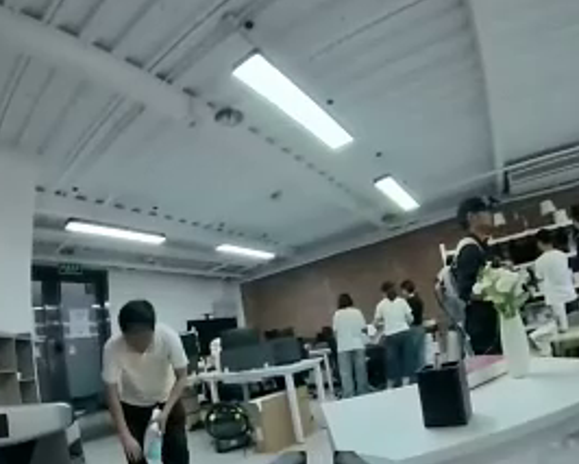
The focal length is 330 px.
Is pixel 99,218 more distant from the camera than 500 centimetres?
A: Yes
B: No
B
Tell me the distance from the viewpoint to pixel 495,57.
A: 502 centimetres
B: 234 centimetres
B
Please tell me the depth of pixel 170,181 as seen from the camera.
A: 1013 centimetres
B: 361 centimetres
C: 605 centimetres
B
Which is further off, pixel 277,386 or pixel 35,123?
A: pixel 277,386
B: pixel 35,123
A
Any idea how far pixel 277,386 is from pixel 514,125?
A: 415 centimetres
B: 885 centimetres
A
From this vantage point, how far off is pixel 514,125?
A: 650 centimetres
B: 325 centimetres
B
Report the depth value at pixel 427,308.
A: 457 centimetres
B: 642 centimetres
A
